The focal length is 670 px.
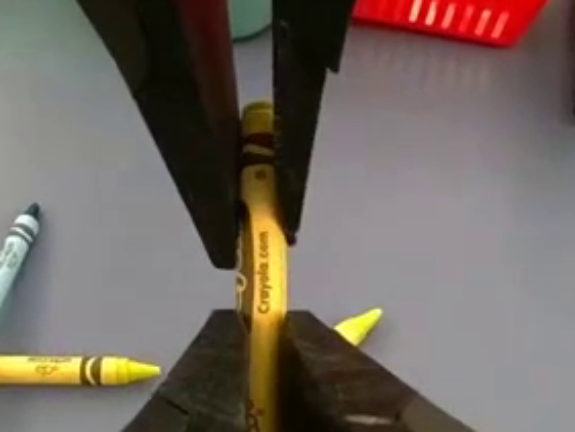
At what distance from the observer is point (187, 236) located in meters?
0.236

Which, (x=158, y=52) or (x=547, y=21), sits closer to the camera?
(x=158, y=52)

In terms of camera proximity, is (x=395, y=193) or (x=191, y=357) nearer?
(x=191, y=357)

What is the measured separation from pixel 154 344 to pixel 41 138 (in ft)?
0.362

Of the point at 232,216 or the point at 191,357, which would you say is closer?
the point at 191,357

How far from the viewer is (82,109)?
277 mm

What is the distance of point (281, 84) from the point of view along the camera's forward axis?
10.0 cm

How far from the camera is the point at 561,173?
0.860 ft

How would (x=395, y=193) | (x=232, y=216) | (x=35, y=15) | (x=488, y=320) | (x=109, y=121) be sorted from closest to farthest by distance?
(x=232, y=216)
(x=488, y=320)
(x=395, y=193)
(x=109, y=121)
(x=35, y=15)

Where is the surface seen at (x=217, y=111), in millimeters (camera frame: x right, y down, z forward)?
(-11, -16, 105)

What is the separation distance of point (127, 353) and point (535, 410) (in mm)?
122

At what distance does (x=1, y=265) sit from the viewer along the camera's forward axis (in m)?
0.212

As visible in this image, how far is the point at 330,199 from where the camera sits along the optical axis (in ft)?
0.820

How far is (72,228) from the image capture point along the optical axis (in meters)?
0.237

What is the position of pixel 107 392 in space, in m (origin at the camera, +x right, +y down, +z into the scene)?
(-0.055, 0.054, 0.197)

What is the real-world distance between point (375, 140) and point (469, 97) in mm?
47

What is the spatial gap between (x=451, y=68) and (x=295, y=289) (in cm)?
13.3

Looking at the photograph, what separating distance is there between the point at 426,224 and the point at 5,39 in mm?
212

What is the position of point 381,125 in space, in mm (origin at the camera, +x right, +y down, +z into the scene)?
(36, -36, 276)

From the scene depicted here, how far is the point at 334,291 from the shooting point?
8.83 inches

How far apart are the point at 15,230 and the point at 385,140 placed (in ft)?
0.476

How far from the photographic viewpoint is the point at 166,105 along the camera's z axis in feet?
0.333

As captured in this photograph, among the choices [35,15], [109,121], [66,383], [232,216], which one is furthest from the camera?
[35,15]
